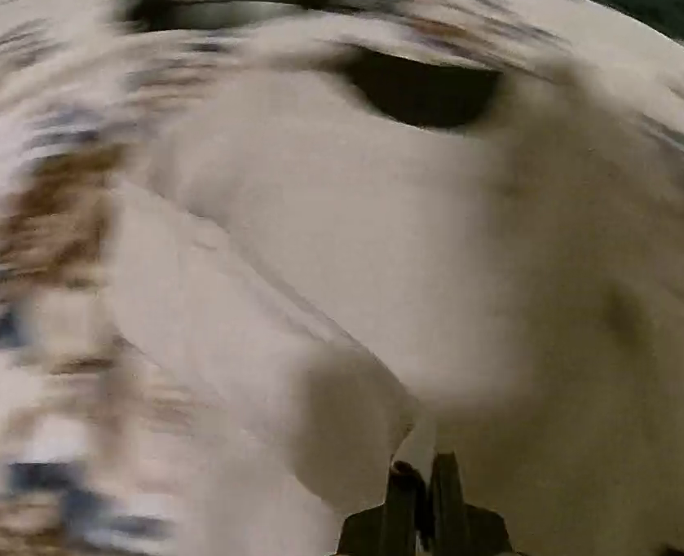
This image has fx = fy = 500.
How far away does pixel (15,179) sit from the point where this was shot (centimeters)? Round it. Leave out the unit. 34
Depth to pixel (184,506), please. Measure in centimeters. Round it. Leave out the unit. 22
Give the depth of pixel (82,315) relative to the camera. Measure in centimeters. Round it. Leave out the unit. 27
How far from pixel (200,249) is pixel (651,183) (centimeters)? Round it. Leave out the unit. 33
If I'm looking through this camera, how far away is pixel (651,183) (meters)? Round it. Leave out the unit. 0.33
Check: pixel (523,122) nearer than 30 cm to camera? No
